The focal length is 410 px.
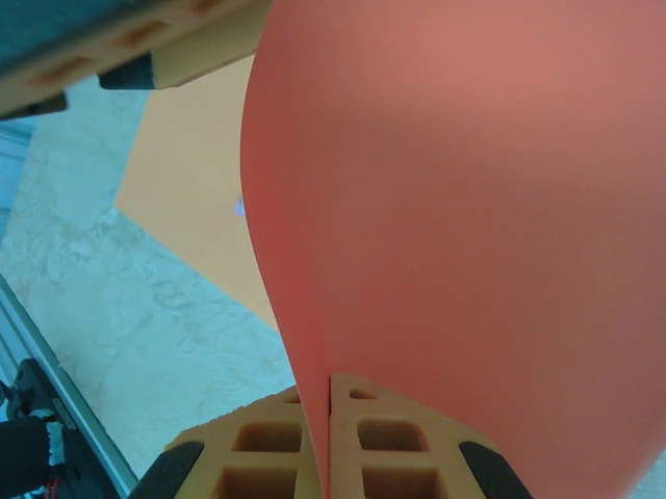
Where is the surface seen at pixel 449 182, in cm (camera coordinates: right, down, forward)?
(4.4, -2.4, 15.4)

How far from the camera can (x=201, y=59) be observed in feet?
0.386

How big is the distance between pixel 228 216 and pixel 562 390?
0.215m

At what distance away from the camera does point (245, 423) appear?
7.0 centimetres

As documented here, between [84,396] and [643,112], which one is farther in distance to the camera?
[84,396]

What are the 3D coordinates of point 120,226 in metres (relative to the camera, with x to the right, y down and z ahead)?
(-0.184, -0.018, 0.357)

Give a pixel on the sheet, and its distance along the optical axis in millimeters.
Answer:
(468, 208), 154 millimeters

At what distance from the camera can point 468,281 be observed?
15.2 centimetres

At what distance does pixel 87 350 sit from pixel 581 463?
38.3 cm

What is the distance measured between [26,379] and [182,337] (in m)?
0.251

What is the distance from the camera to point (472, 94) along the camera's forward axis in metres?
0.150

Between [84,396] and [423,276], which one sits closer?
[423,276]

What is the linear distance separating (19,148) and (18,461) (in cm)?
37.9

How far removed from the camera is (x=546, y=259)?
14.9 cm

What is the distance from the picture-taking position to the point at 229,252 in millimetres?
274

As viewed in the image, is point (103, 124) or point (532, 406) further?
point (103, 124)

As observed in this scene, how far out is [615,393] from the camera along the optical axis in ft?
0.459

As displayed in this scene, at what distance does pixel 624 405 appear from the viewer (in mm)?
139
